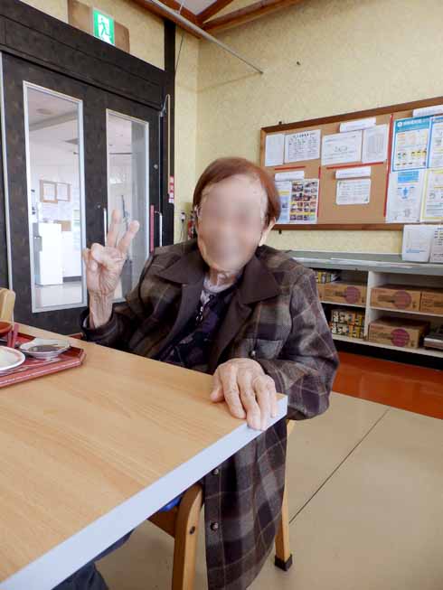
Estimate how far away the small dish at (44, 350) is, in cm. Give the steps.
Edges: (19, 345), (68, 349)
Real span ≈ 9.6 cm
Span in the image = √((68 − 19)² + (349 − 345)²) = 49 px
Focal length ≈ 380 px
Depth = focal length × real span / span in the image = 380 × 9.6 / 49 = 74.4 cm
